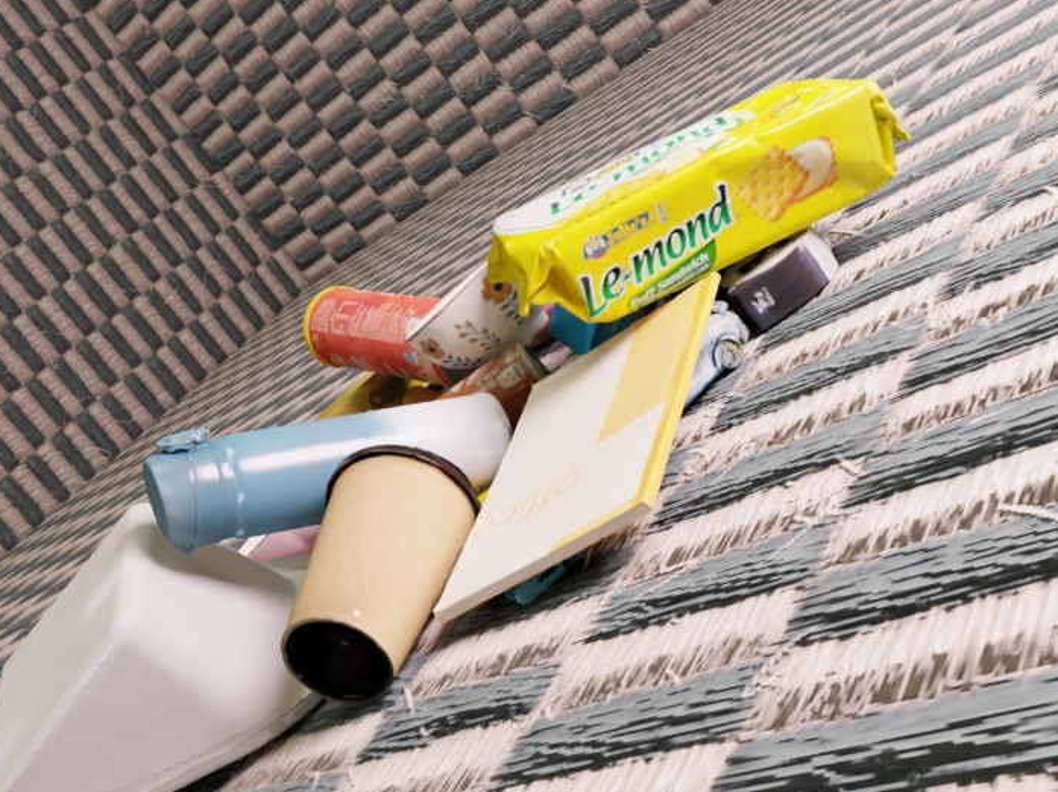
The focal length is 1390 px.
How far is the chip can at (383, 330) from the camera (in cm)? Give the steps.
Opposite edges: (304, 338), (472, 367)
Actual size parallel to the image plane ≈ 14.0 cm
Size in the image = √((472 − 304)² + (367 − 338)²) = 170 px
Distance = focal length × actual size ÷ size in the image = 1390 × 14.0 ÷ 170 = 114.5 cm
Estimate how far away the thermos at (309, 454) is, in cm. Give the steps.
Opposite edges: (149, 502), (511, 426)
Actual size parallel to the image plane ≈ 22.2 cm
Size in the image = √((511 − 149)² + (502 − 426)²) = 370 px
Distance = focal length × actual size ÷ size in the image = 1390 × 22.2 ÷ 370 = 83.4 cm
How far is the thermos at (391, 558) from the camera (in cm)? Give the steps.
Opposite edges: (422, 450), (324, 697)
Actual size parallel to the image plane ≈ 14.4 cm
Size in the image = √((422 − 324)² + (697 − 450)²) = 266 px
Distance = focal length × actual size ÷ size in the image = 1390 × 14.4 ÷ 266 = 75.2 cm
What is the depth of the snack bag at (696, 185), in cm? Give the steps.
Opposite edges: (488, 282), (883, 92)
Actual size parallel to the image plane ≈ 26.3 cm
Size in the image = √((883 − 488)² + (282 − 92)²) = 438 px
Distance = focal length × actual size ÷ size in the image = 1390 × 26.3 ÷ 438 = 83.5 cm
